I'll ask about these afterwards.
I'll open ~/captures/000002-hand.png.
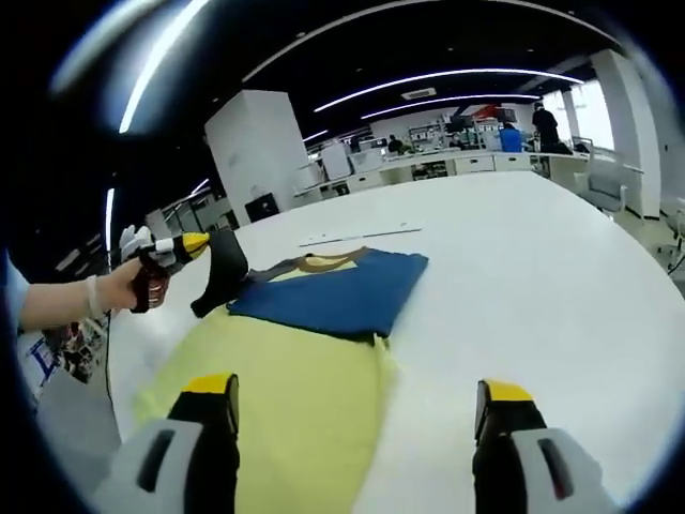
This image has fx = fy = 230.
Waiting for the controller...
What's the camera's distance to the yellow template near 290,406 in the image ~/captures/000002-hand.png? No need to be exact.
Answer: roughly 6 inches
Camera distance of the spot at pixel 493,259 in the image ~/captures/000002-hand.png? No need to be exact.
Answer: roughly 10 inches
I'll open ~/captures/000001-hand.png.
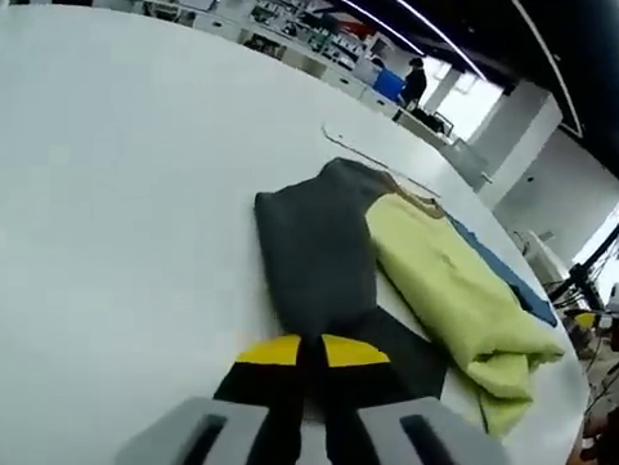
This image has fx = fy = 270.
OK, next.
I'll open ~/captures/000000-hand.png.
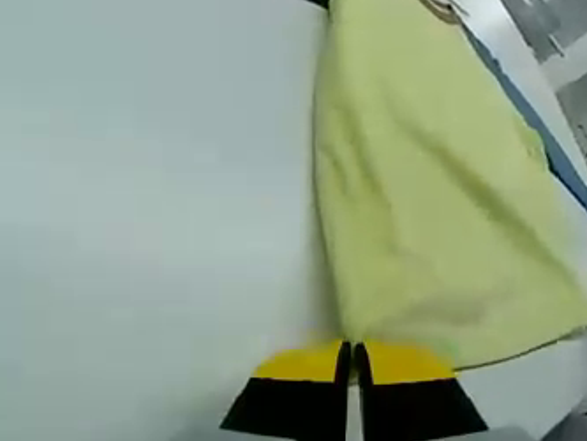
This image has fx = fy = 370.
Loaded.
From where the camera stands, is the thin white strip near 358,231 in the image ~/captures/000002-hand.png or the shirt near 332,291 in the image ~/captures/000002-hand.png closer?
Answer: the shirt
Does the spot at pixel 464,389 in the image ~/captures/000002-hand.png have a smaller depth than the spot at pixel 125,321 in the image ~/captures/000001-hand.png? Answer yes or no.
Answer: no
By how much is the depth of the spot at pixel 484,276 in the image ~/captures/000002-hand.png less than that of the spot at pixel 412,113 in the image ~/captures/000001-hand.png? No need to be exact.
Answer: 87 inches
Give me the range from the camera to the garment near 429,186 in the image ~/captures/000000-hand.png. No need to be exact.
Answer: roughly 8 inches
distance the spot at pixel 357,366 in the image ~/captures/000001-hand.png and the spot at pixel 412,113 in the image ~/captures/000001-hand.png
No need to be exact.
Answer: roughly 113 inches
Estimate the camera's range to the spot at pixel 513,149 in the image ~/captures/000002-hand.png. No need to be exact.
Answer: roughly 62 inches
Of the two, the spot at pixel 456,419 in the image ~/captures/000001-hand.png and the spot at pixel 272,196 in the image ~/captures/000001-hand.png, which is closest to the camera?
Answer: the spot at pixel 456,419 in the image ~/captures/000001-hand.png
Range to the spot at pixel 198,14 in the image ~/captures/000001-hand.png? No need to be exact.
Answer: roughly 55 inches
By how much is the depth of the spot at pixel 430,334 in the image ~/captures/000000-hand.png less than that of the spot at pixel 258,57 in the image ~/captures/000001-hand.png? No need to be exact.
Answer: 21 inches
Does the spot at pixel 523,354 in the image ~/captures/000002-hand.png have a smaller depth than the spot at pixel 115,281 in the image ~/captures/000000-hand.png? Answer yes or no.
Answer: no
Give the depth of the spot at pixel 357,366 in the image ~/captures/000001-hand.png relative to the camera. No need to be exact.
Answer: roughly 4 inches
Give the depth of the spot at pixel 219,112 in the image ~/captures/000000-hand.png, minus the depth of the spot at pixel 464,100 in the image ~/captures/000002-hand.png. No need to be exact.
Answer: -160 inches
